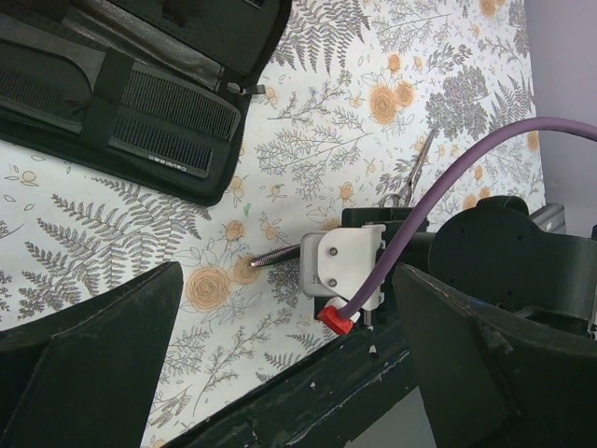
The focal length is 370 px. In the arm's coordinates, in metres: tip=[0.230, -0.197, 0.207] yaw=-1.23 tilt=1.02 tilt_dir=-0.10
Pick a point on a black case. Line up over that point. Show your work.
Black case: pixel (237, 33)
Where the gripper would land: (162, 248)
Gap right in the picture ≈ 0.053 m
Gap up in the picture ≈ 0.184 m
Picture right, in the arm's axes = (cos(yaw), sin(yaw)) = (cos(-1.23), sin(-1.23)) = (0.334, -0.942)
Picture up, in the arm's axes = (-sin(yaw), cos(yaw)) = (0.942, 0.334)
Move = gap right * picture right + gap up * picture up = 0.053 * (0.334, -0.942) + 0.184 * (0.942, 0.334) = (0.191, 0.012) m
Goal = tip + move = (0.230, -0.197) + (0.191, 0.012) = (0.421, -0.185) m
Distance to move = sqrt(0.191^2 + 0.012^2) = 0.191 m
Already lined up (within 0.02 m)? 0.191 >= 0.02, so no
